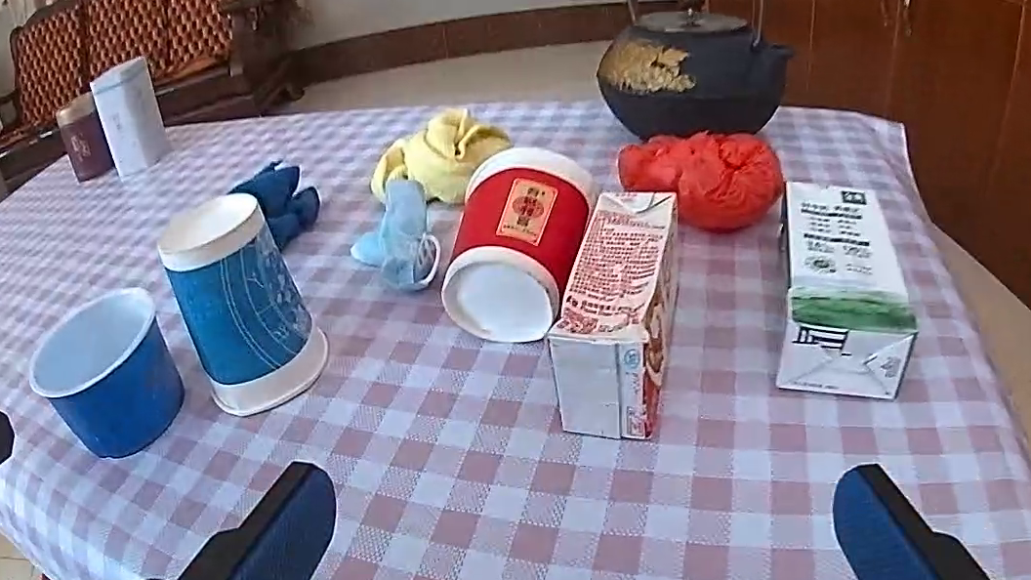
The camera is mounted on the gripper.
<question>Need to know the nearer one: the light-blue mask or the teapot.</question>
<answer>light-blue mask</answer>
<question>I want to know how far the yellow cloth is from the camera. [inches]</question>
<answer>14.6</answer>
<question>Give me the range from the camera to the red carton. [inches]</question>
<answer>8.3</answer>
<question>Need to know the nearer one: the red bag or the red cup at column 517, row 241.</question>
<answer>red cup</answer>
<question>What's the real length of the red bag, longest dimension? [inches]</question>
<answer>3.7</answer>
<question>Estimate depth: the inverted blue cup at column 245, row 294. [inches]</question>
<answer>8.9</answer>
